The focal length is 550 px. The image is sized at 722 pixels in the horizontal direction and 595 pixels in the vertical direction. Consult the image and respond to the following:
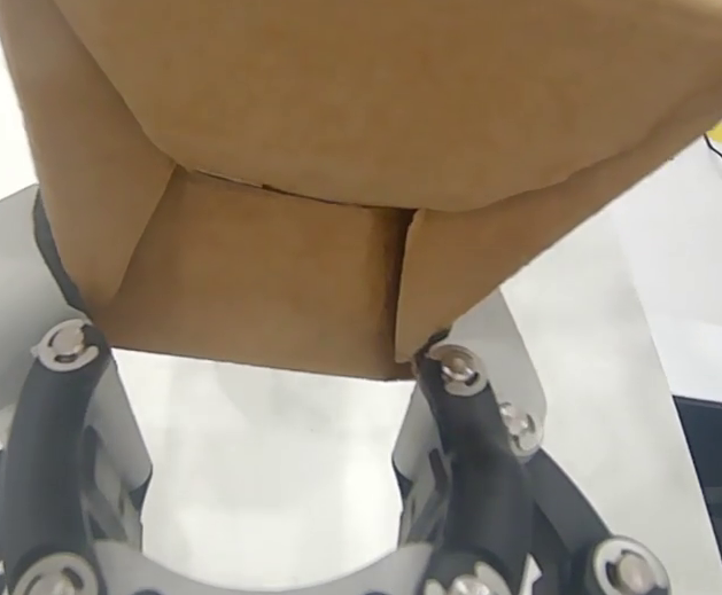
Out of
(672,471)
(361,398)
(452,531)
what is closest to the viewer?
(452,531)

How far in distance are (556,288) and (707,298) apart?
1179 millimetres

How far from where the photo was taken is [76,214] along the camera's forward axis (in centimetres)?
7.5

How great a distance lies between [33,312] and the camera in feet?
0.29

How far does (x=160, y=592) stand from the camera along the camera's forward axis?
64mm

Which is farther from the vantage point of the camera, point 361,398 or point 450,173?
point 361,398

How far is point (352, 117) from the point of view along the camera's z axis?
62mm

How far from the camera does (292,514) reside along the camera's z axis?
26.4 centimetres

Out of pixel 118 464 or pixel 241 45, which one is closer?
pixel 241 45

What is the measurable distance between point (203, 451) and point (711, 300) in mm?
1405

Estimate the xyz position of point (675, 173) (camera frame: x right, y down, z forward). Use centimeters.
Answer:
(86.2, -34.3, 160.9)

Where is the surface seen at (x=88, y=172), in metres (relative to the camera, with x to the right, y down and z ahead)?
(-0.037, -0.017, 0.070)

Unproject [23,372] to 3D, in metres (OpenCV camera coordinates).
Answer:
(-0.055, 0.013, 0.084)

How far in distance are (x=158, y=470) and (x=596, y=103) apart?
0.25 m

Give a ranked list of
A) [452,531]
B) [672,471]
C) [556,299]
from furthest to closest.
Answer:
[556,299] → [672,471] → [452,531]

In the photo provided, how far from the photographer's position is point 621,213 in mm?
1463

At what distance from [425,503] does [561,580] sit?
0.02 meters

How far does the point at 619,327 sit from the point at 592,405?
6.9cm

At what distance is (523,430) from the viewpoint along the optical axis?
9.7cm

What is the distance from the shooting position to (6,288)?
87 millimetres

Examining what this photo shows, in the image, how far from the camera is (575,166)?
7.0 cm

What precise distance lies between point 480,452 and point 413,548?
0.069 feet

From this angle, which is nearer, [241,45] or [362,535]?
[241,45]
